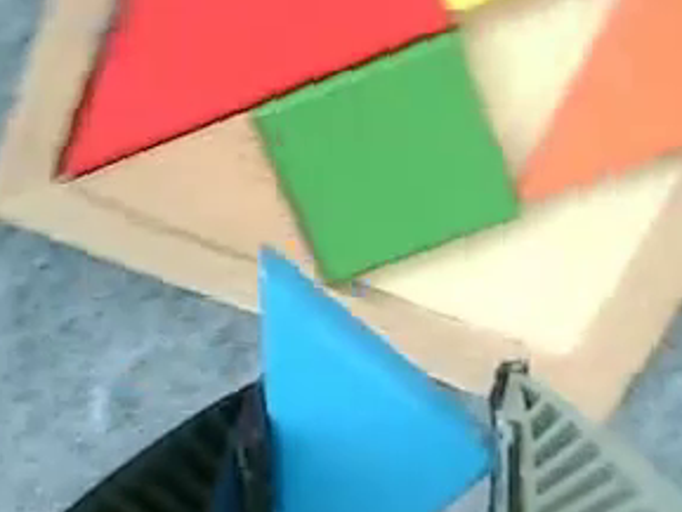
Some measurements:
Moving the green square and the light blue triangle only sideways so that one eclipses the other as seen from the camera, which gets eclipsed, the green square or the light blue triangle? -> the green square
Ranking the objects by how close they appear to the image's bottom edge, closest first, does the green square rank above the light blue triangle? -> no
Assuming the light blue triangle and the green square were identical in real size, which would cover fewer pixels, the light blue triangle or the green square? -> the green square
